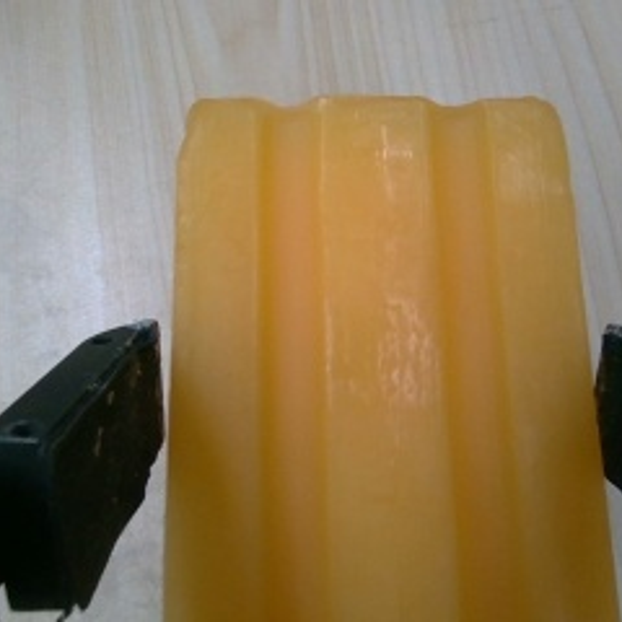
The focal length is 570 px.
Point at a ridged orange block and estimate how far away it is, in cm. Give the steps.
Location: (387, 475)
Endpoints: (172, 360), (587, 360)
Span in pixels = 587 - 172 = 415 px
Physical span ≈ 6.2 cm
Distance = focal length × physical span / span in pixels = 570 × 6.2 / 415 = 8.5 cm
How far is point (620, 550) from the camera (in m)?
0.17
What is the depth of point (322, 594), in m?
0.08
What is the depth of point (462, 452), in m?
0.08
